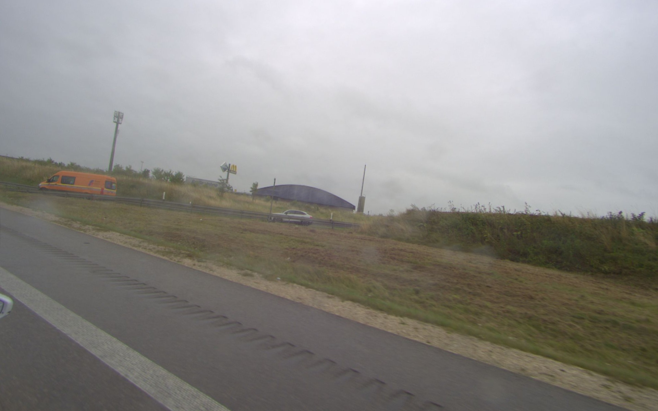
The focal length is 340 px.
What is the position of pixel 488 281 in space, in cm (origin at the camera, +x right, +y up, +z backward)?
(468, -189, -1001)

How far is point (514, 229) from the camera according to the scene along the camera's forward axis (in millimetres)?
22226

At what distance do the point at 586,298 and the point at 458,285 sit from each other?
11.1ft

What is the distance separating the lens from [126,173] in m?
44.7

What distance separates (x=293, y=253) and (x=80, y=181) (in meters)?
30.2

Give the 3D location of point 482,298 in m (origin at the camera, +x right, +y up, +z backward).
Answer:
(3.66, -1.95, -8.14)

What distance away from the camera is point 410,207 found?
2788cm

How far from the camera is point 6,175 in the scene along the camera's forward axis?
150 feet

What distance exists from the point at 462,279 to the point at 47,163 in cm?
7177

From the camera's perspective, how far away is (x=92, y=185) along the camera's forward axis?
32198mm

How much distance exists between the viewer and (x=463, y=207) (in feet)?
82.3

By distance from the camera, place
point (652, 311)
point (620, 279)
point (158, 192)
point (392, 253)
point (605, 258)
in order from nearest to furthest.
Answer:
point (652, 311) < point (392, 253) < point (620, 279) < point (605, 258) < point (158, 192)

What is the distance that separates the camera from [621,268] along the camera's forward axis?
60.1 feet

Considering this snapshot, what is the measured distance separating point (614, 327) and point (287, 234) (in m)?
14.3

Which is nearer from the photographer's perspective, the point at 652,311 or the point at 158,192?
the point at 652,311

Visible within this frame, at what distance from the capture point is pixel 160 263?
710 cm

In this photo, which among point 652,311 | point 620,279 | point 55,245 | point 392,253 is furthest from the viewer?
point 620,279

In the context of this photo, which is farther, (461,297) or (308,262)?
(308,262)

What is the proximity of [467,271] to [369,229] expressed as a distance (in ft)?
49.5

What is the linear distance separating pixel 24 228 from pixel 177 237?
15.9 ft

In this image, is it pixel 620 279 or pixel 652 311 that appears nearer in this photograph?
pixel 652 311

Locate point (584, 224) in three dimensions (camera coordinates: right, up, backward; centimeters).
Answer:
(1629, -60, -2166)

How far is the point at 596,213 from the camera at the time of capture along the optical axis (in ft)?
71.0
